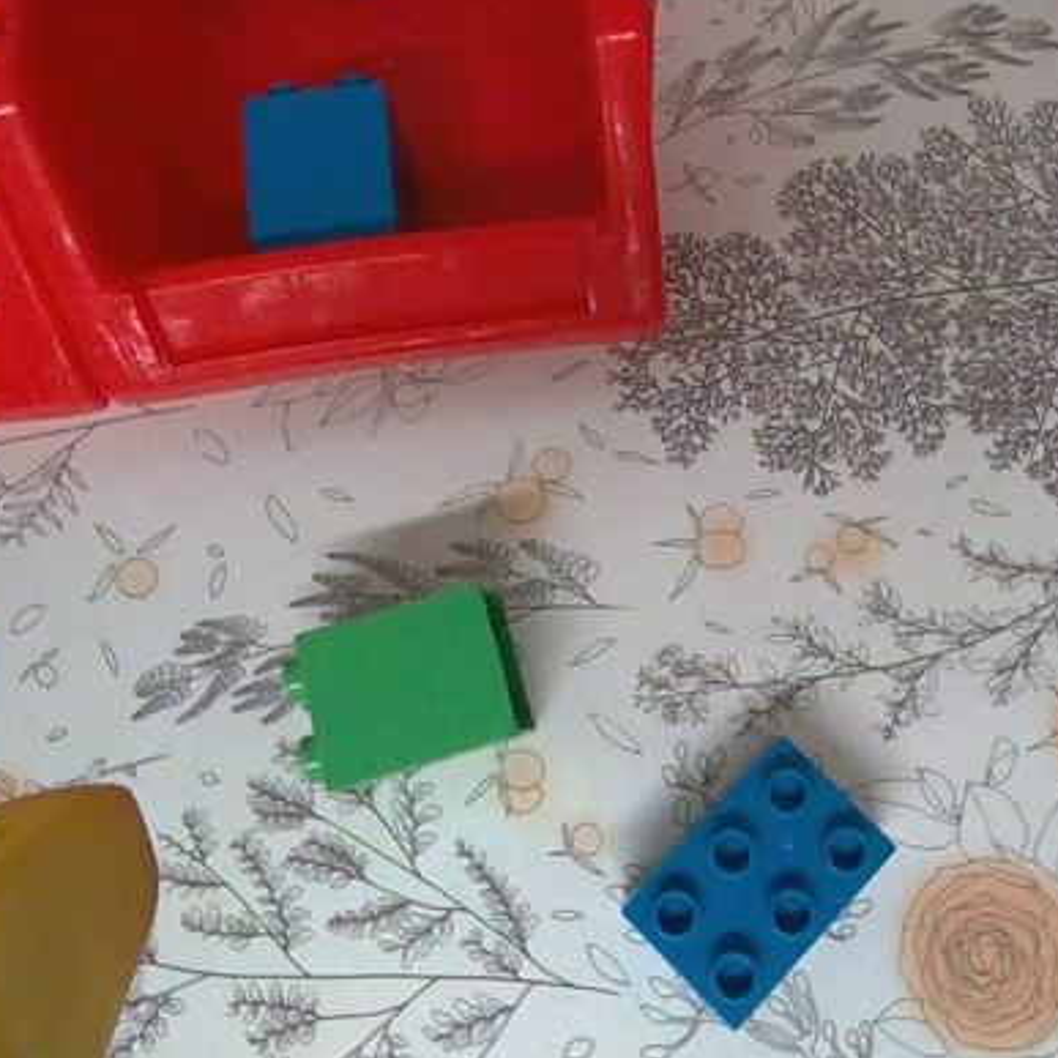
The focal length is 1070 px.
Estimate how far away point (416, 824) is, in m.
0.232
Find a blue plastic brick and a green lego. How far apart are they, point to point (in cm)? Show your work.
Blue plastic brick: at (750, 892), depth ≈ 21.1 cm
Green lego: at (408, 687), depth ≈ 20.8 cm
Difference across the image ≈ 7.9 cm
Depth difference = 21.1 − 20.8 = 0.3 cm
Straight-line distance = √(difference across the image² + depth difference²) = √(7.9² + 0.3²) = 7.9 cm
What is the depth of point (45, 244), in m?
0.201
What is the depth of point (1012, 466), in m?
0.253
